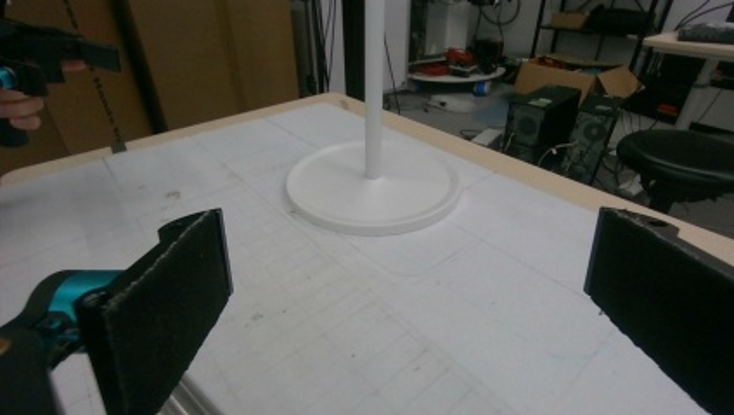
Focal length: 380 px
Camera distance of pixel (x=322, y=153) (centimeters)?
51.5 cm

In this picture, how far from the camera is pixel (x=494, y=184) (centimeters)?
45.4 cm

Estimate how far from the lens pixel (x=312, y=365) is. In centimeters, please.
25.3 cm

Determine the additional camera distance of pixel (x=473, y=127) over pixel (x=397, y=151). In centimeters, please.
190.7 cm

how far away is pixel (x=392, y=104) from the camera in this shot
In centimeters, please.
276.9 cm

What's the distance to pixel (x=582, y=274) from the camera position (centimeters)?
31.9 cm

